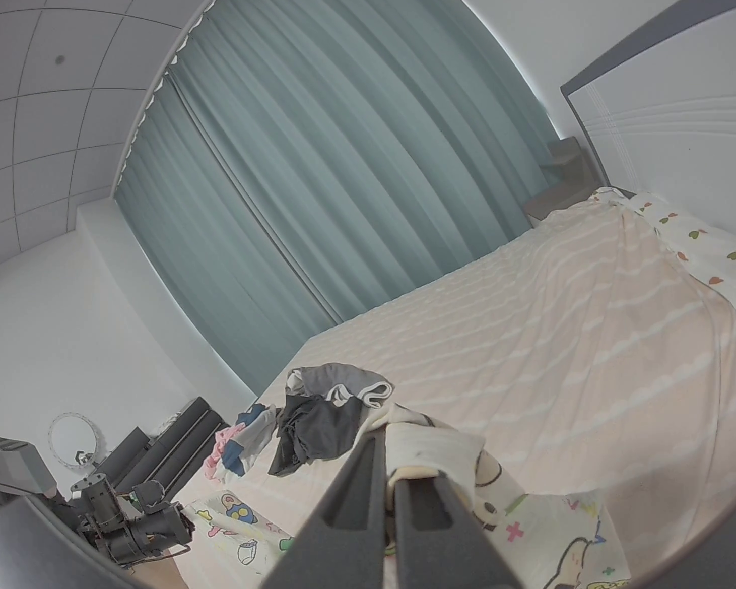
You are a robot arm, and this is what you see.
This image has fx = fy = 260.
- How far into the scene is the point at [290, 112], counting from the camera? In metres, please. Tell me briefly.
- Approximately 1.31 m.
- Now determine: the point at [333, 155] or the point at [260, 456], which is farther from the camera? Answer in a sentence.
- It would be the point at [333, 155].
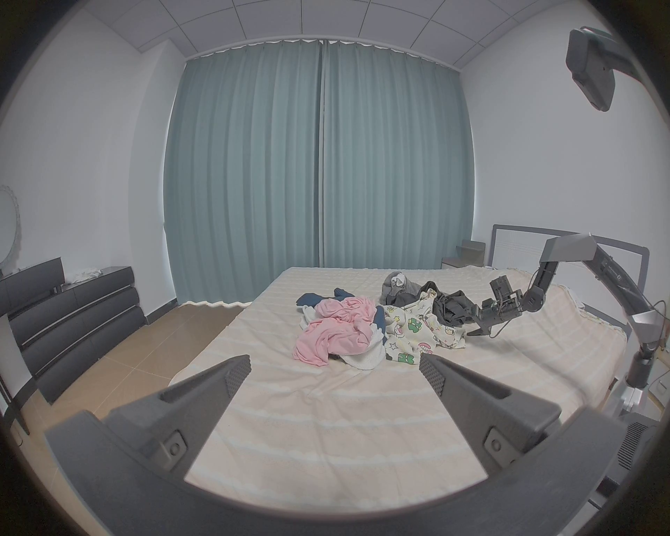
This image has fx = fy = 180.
- How far into the scene is the point at [341, 272], counting from the camera? In metres, please. Tell me briefly.
- Approximately 1.39 m.
- Now determine: the point at [248, 396] or the point at [251, 247], which is farther from the camera? Answer in a sentence.
- It would be the point at [251, 247].
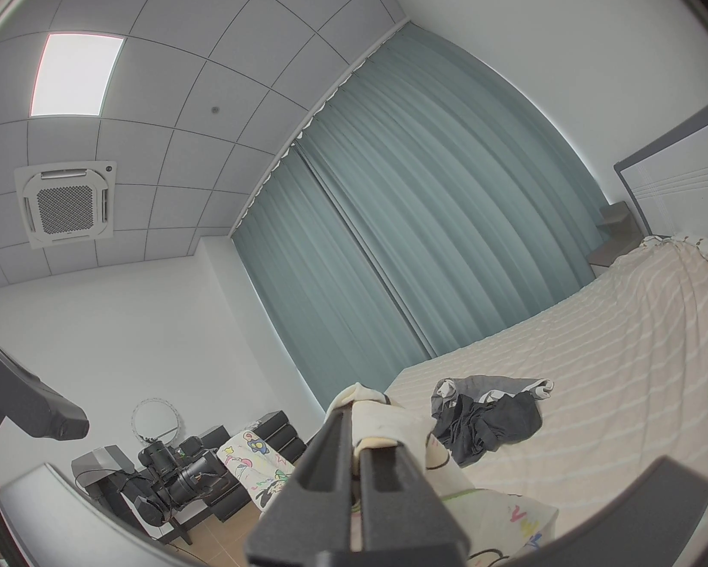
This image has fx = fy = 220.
- How far into the scene is the point at [498, 155], counting from the camera? In metres, please. Tell me briefly.
- Approximately 1.26 m.
- Now determine: the point at [220, 198] or the point at [273, 110], which is farther from the camera? Answer in a sentence.
- It would be the point at [220, 198].
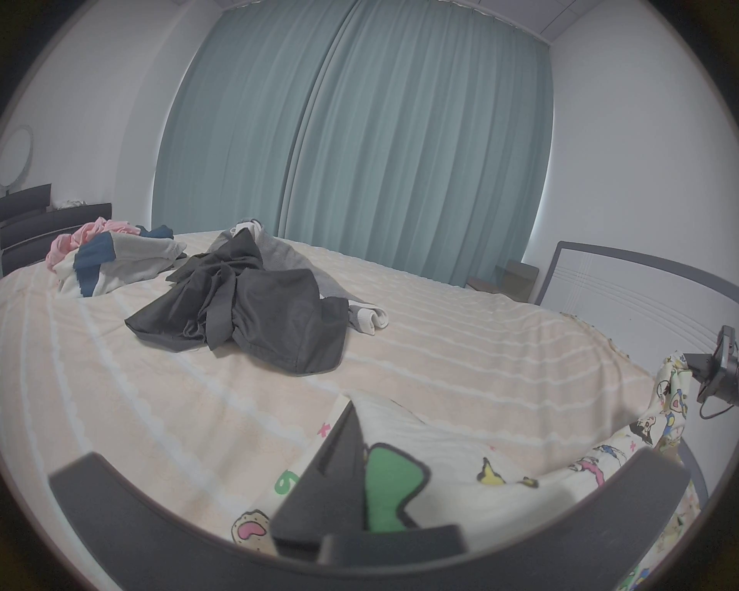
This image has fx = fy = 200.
- How far into the scene is the point at [338, 222], counting from the camera? In metres, please. Tell me briefly.
- Approximately 1.25 m.
- Now determine: the point at [483, 214] or the point at [245, 447], which is farther from the camera? Answer in a sentence.
- It would be the point at [483, 214].
